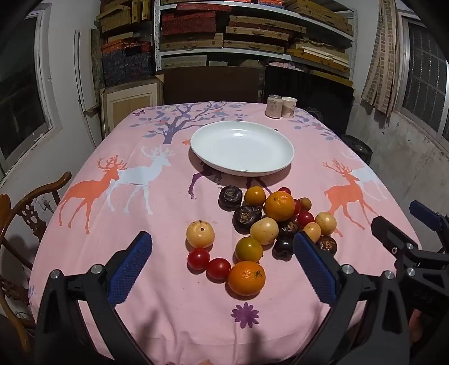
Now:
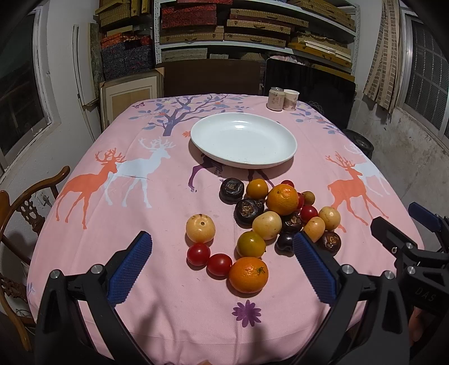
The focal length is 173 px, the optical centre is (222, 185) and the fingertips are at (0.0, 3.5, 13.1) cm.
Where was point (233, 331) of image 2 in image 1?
[231, 332]
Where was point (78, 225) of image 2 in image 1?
[81, 230]
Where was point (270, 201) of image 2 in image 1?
[267, 207]
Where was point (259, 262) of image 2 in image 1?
[257, 266]
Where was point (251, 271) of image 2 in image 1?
[249, 275]
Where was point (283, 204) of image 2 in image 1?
[280, 210]
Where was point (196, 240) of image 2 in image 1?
[196, 245]
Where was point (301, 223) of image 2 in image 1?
[297, 228]
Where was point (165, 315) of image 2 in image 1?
[166, 317]
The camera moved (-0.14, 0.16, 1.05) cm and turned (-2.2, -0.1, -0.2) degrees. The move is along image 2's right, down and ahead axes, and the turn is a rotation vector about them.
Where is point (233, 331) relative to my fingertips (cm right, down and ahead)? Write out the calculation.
Match in image 1: (231, 332)
Lens distortion: too large to triangulate
Depth ≈ 13.9 cm
Right of the camera ≈ 1.2 cm
Down from the camera ≈ 16.1 cm
From the fingertips = (right, down, depth) − fingertips = (1.2, 16.1, 13.9) − (0.0, 3.5, 13.1) = (1.2, 12.6, 0.8) cm
Between the fingers? no
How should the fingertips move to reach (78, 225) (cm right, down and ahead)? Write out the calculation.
Match in image 1: (81, 230)
Lens distortion: too large to triangulate
Depth ≈ 21.9 cm
Right of the camera ≈ -25.1 cm
Down from the camera ≈ 7.1 cm
From the fingertips = (right, down, depth) − fingertips = (-25.1, 7.1, 21.9) − (0.0, 3.5, 13.1) = (-25.1, 3.6, 8.8) cm
Between the fingers? no
